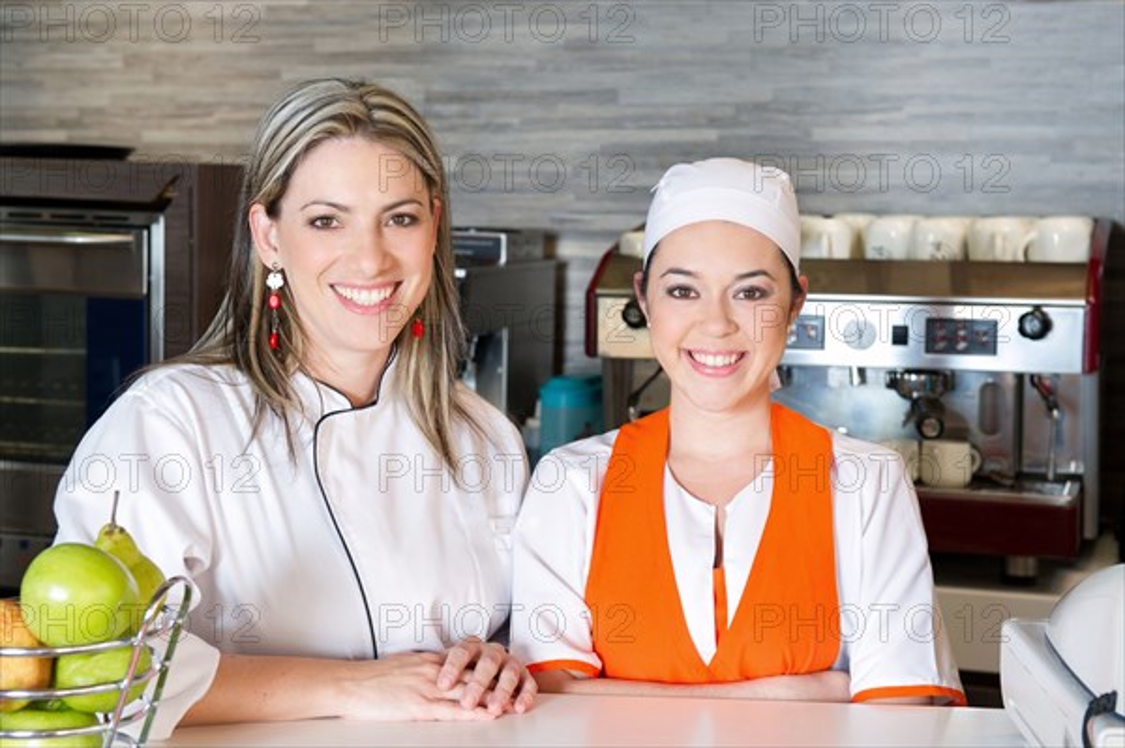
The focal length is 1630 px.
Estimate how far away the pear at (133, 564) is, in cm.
127.4
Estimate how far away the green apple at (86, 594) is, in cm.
116.9
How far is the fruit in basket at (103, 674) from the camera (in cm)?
117.8
